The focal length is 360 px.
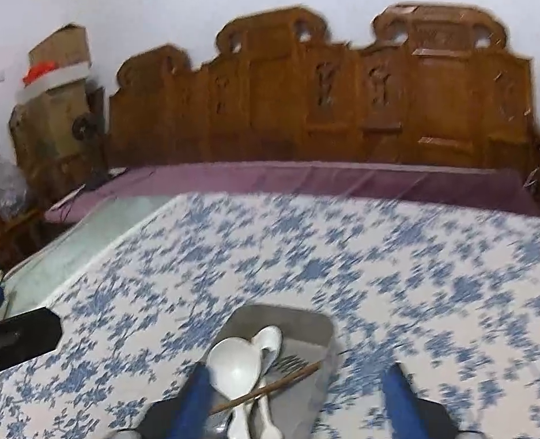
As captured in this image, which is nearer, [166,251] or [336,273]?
[336,273]

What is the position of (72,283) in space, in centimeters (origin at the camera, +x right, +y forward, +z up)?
(-40.3, 63.3, -11.1)

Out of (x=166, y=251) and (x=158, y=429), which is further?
(x=166, y=251)

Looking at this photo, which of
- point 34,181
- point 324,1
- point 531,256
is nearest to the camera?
point 531,256

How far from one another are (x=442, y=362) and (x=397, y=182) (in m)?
0.838

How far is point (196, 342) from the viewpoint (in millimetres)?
436

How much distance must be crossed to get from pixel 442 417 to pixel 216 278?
1.650 feet

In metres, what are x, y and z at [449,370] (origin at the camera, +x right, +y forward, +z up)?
(0.195, 0.324, -0.159)

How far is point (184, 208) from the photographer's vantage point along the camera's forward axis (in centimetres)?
85.6

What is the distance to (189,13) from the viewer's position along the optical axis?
153.4 cm

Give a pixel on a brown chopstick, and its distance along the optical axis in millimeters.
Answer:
[275, 388], 332 millimeters

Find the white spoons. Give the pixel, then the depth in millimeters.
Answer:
(234,369), 339 millimeters

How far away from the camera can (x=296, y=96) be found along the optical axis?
1.416 metres

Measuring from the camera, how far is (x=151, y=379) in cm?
38.6

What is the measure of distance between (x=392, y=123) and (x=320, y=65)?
0.376m

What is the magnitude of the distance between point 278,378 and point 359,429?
4.01 inches

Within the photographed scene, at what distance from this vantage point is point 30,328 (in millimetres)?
114

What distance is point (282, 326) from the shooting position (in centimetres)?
40.4

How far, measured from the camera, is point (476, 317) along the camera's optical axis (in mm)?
388
